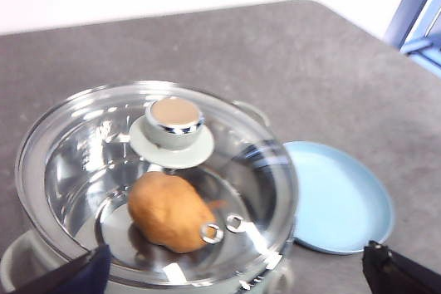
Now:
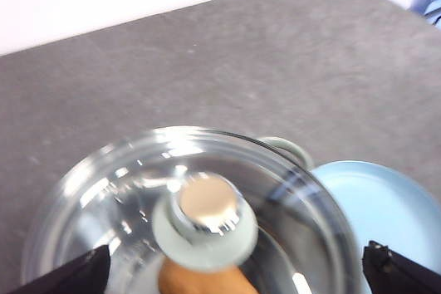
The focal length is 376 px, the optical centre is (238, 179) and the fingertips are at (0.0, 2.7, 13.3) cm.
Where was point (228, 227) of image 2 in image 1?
[189, 129]
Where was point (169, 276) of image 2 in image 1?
[139, 192]
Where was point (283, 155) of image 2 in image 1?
[243, 111]
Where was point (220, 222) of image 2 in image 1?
[183, 127]
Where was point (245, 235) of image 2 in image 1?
[203, 147]
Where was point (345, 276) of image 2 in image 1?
[287, 198]
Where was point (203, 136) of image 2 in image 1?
[179, 92]
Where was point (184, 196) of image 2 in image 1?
[157, 108]
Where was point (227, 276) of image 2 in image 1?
[187, 194]
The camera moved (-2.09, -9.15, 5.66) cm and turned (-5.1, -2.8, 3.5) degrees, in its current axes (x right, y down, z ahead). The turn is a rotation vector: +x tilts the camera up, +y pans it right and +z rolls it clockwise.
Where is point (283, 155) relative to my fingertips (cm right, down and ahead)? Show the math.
Same point in image 1: (243, 111)
Lens distortion: small
Without the rotation = (243, 111) rotated by (5.1, 2.8, -3.5) degrees = (256, 75)
Parallax in y = 75 - 155 = -80 px
Pixels from centre = 75 - 179 = -104 px
Depth = (focal length * move down - pixels from centre * move ahead) / parallax = (376 * (-9.15) - (-104) * 5.66) / (-80) = (-3440.4 - (-588.64)) / (-80) = -2851.76 / (-80) = 35.6 cm
Right of the camera = (x - centre x) * depth / focal length = (283 - 238) * 35.6 / 376 = 4.3 cm
Down from the camera = (y - centre y) * depth / focal length = (155 - 179) * 35.6 / 376 = -2.3 cm
Offset = (right, down, depth) - fingertips = (4.3, -2.3, 35.6) - (0.0, 2.7, 13.3) = (4.3, -5.0, 22.3) cm
Is that point where the fingertips would close? no
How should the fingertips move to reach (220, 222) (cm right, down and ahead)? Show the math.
Same point in image 1: (183, 127)
Lens distortion: small
Without the rotation = (183, 127) rotated by (5.1, 2.8, -3.5) degrees = (197, 96)
Parallax in y = 96 - 222 = -126 px
Pixels from centre = 96 - 179 = -83 px
Depth = (focal length * move down - pixels from centre * move ahead) / parallax = (376 * (-9.15) - (-83) * 5.66) / (-126) = (-3440.4 - (-469.78)) / (-126) = -2970.62 / (-126) = 23.6 cm
Right of the camera = (x - centre x) * depth / focal length = (220 - 238) * 23.6 / 376 = -1.1 cm
Down from the camera = (y - centre y) * depth / focal length = (222 - 179) * 23.6 / 376 = 2.7 cm
Offset = (right, down, depth) - fingertips = (-1.1, 2.7, 23.6) - (0.0, 2.7, 13.3) = (-1.1, 0.0, 10.3) cm
Is that point where the fingertips would close? no
